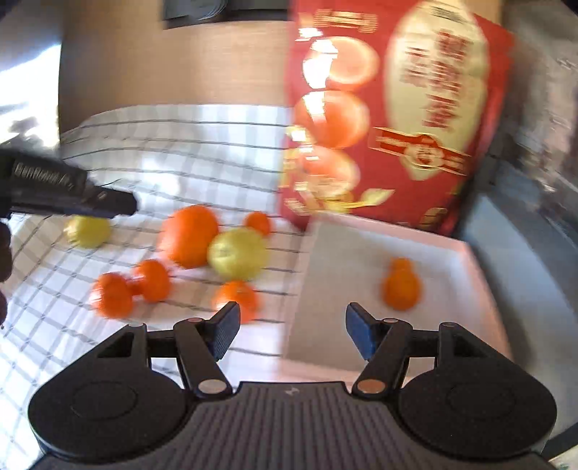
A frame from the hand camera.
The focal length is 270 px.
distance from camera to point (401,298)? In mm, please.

Looks like 270 mm.

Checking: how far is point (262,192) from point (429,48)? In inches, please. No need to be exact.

The distance is about 12 in.

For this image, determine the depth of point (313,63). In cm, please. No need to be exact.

Roughly 26 cm from the viewpoint.

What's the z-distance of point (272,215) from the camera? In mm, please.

415 mm from the camera.

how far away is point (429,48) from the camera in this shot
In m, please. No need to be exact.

0.21 m.

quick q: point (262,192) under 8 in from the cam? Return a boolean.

false

